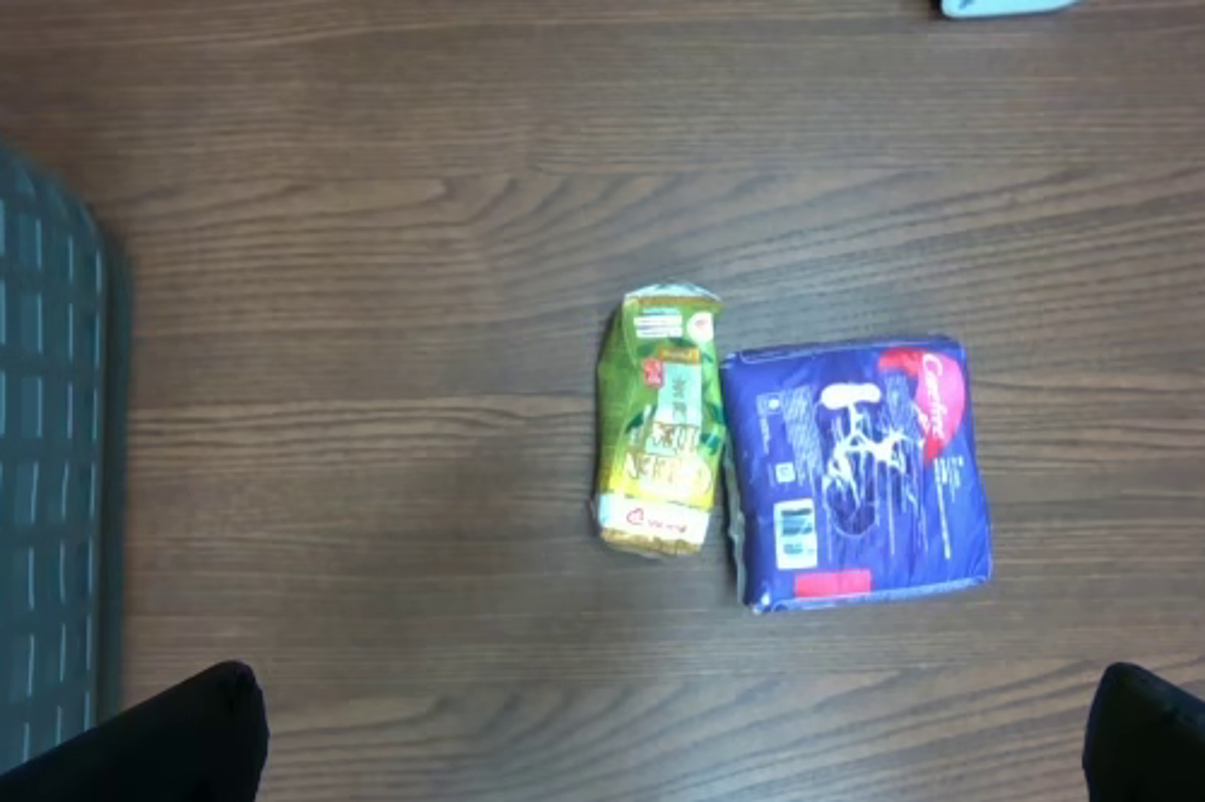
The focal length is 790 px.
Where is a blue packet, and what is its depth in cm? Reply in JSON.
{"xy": [859, 516], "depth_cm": 37.7}
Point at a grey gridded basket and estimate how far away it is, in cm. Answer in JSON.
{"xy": [8, 297], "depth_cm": 32.8}
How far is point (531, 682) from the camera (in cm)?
42.7
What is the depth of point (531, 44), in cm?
44.3
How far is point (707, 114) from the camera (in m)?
0.45
